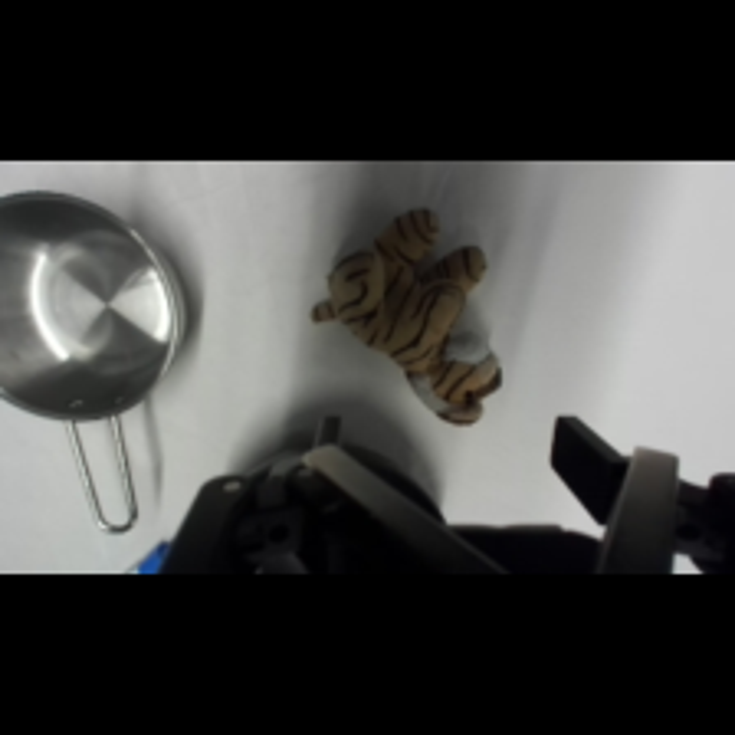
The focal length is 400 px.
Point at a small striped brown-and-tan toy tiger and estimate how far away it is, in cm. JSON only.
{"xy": [411, 313], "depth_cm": 23.3}
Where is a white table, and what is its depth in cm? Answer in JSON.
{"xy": [625, 264], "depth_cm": 29.5}
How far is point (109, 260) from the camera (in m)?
0.27
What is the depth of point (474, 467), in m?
0.33
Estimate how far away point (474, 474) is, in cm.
32.8
